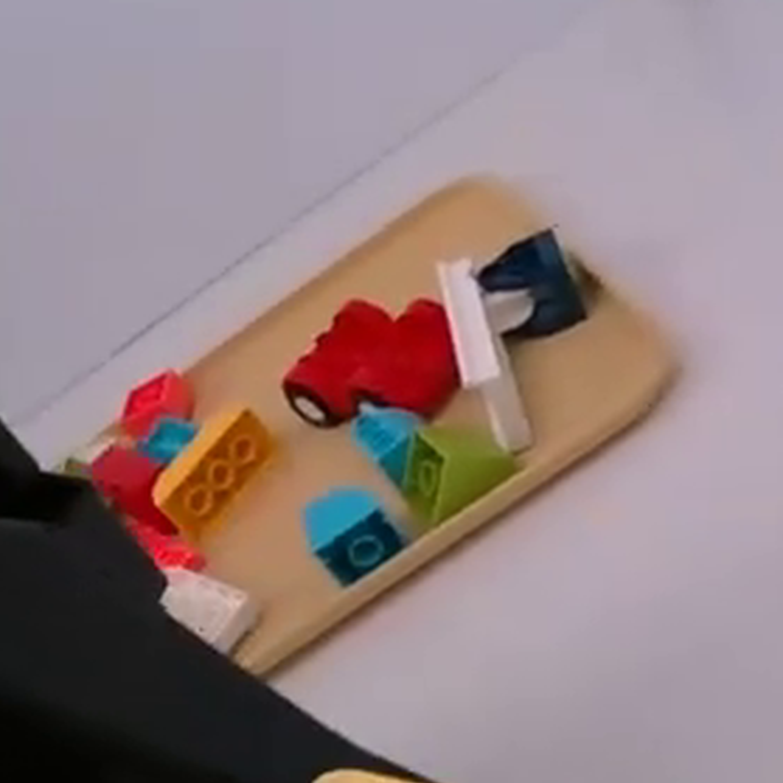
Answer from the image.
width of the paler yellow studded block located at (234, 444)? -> Maybe 1.4 in.
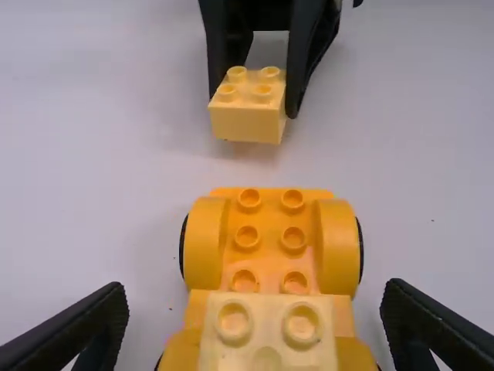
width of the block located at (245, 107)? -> Maybe 1.3 in.
